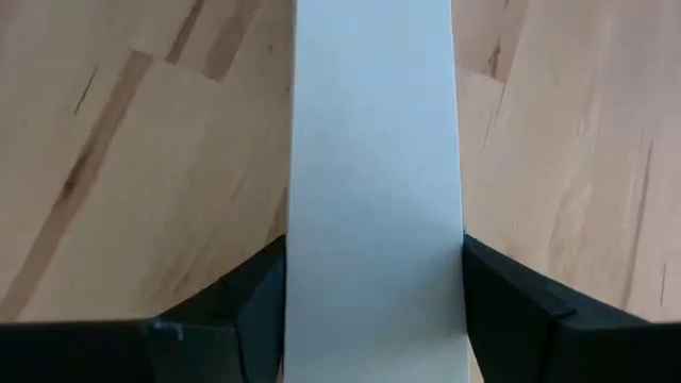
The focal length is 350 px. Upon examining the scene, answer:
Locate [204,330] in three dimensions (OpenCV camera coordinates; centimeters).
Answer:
(-1.9, 1.9, 4.7)

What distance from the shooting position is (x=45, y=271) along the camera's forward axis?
0.460 ft

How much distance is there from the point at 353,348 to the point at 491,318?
3.3cm

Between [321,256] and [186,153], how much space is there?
0.318 feet

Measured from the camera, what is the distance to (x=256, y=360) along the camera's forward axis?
0.230ft

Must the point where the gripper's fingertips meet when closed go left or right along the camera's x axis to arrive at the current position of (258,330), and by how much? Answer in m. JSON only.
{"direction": "left", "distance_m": 0.027}

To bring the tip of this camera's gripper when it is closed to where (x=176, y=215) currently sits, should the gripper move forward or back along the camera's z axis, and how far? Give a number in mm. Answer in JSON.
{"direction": "forward", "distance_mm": 40}

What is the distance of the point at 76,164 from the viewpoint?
0.481 feet

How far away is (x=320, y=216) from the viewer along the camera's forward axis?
0.091 meters

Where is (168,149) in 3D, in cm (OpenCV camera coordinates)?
(-7.7, -1.9, 15.3)

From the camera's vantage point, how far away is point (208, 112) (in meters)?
0.157

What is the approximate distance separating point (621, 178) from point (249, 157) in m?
0.192

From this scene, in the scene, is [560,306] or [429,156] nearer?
[560,306]

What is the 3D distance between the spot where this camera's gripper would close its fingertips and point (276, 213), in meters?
0.062

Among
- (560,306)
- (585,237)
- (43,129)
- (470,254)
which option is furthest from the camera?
(585,237)

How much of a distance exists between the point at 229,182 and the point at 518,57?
0.161 meters

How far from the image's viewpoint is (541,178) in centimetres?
17.4

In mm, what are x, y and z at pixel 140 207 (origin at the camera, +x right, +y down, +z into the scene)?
(-86, 6, 148)

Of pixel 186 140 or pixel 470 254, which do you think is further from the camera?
pixel 186 140

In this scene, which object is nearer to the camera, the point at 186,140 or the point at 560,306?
the point at 560,306

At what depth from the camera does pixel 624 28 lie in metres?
0.193

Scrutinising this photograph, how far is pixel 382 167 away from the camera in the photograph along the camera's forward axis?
0.095 m

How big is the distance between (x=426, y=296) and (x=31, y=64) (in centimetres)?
18.8

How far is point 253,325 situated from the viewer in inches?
2.63

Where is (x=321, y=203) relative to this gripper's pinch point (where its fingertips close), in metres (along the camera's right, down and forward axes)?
(-0.016, -0.016, -0.017)

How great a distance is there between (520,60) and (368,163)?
13.8cm

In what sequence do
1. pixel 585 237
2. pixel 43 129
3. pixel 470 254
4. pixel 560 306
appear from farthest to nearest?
pixel 585 237, pixel 43 129, pixel 470 254, pixel 560 306
